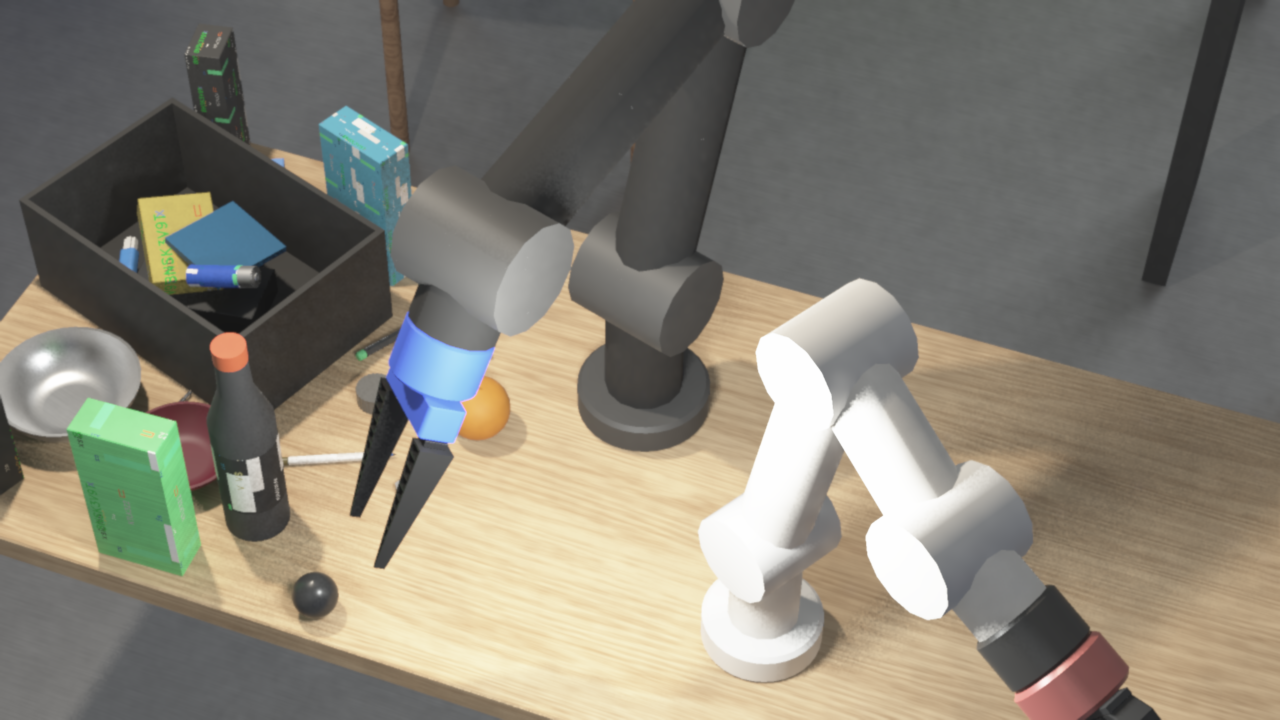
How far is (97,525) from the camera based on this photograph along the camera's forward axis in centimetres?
203.6

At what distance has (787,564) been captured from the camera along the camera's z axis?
1.877 m

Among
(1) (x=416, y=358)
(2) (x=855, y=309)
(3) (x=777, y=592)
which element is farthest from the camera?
(3) (x=777, y=592)

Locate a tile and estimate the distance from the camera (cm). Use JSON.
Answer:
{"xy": [225, 240], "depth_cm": 222.2}

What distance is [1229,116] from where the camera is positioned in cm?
366.9

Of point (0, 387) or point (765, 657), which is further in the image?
point (0, 387)

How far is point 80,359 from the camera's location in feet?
7.252

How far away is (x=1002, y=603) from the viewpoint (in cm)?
161.2

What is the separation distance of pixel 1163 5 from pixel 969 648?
212.6cm

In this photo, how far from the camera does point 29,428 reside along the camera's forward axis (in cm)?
215.2

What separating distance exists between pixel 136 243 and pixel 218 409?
372 mm

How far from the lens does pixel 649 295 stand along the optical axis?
2.023 m

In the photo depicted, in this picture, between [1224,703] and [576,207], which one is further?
[1224,703]

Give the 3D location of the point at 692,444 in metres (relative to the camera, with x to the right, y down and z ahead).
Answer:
(0.050, 0.081, 2.167)

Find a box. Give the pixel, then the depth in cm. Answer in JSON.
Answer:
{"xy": [135, 486], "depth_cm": 197.1}

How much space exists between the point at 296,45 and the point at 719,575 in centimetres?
206.4

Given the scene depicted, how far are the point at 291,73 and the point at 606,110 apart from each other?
6.571ft

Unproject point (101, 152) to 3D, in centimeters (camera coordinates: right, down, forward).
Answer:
(-53.6, -20.7, 226.2)

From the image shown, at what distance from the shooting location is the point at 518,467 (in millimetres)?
2145
